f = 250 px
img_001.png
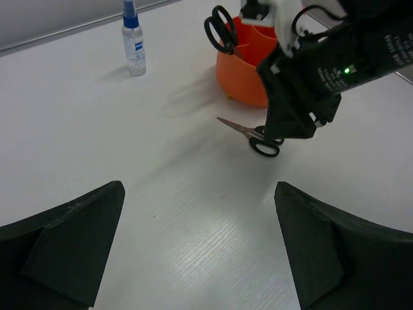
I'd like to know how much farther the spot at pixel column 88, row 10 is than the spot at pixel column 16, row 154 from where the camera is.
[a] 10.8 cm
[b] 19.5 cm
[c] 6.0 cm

[b]

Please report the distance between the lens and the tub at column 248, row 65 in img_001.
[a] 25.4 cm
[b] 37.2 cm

[b]

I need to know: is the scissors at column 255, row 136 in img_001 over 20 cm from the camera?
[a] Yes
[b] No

[a]

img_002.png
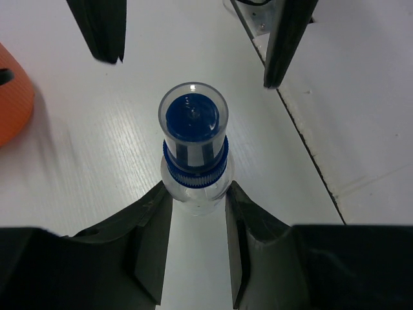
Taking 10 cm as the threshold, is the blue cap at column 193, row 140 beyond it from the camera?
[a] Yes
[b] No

[b]

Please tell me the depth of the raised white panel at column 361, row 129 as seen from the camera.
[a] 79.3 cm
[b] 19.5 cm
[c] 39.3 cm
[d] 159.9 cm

[c]

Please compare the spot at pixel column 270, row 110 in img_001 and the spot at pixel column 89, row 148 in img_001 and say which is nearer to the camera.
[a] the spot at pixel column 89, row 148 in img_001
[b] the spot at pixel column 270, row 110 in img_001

[b]

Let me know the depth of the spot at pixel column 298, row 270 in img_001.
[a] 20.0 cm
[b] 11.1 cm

[b]

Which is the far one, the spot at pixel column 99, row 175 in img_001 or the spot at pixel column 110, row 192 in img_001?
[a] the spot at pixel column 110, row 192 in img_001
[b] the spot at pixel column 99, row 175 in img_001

[b]

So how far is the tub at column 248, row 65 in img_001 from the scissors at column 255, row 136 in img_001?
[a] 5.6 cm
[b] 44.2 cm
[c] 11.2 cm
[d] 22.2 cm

[c]

